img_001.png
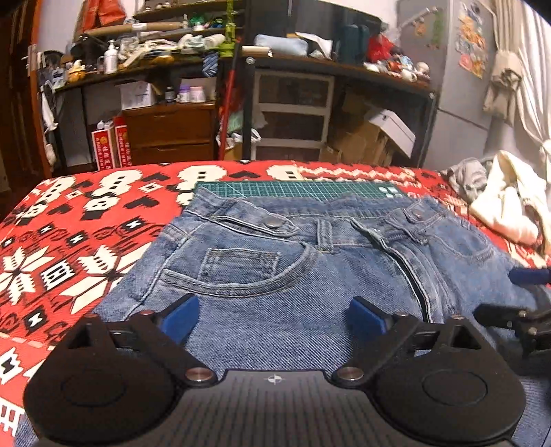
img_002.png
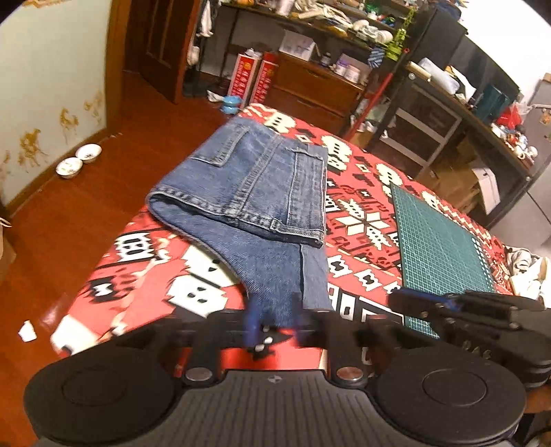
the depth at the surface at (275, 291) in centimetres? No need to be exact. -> 22 centimetres
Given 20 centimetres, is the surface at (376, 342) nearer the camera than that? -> Yes
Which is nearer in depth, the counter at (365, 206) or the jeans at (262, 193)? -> The jeans
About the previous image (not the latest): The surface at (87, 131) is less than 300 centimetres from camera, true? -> Yes
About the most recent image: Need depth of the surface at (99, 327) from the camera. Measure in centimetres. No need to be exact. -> 16 centimetres
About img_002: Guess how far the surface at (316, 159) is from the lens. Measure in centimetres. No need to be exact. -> 37 centimetres
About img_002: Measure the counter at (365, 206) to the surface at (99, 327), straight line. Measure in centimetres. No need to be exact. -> 38 centimetres
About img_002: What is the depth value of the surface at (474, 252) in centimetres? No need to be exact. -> 44 centimetres
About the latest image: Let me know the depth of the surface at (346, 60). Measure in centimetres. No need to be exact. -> 111 centimetres
